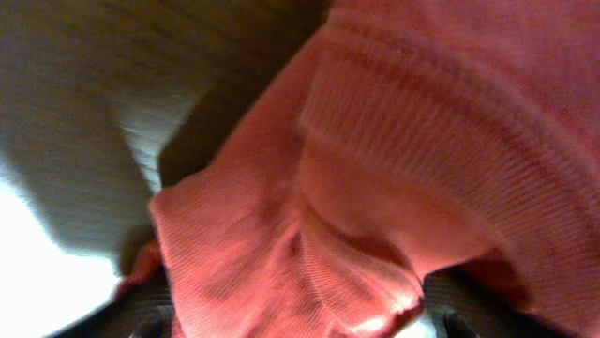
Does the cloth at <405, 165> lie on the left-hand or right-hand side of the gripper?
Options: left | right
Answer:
right
